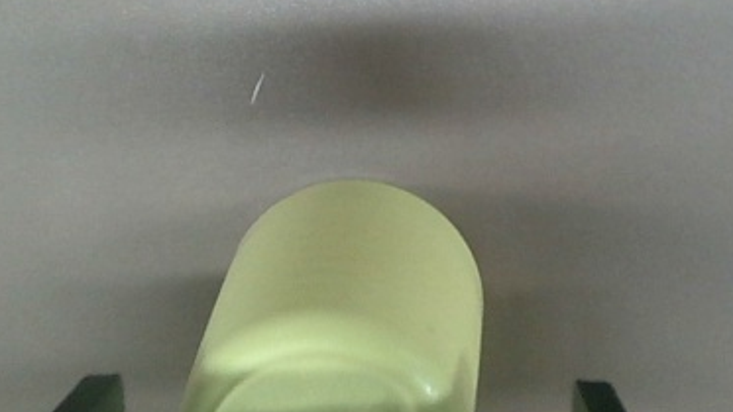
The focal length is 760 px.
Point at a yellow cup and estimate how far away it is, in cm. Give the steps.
Position in the image: (329, 405)
Edge pixels: (197, 355), (472, 410)
Size in pixels = sqrt((472 - 197)**2 + (410 - 355)**2) = 280 px
True size ~ 5.5 cm
Depth = focal length * true size / size in pixels = 760 * 5.5 / 280 = 14.9 cm
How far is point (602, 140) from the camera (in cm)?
22.0
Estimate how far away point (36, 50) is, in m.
0.218
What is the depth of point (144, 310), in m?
0.228
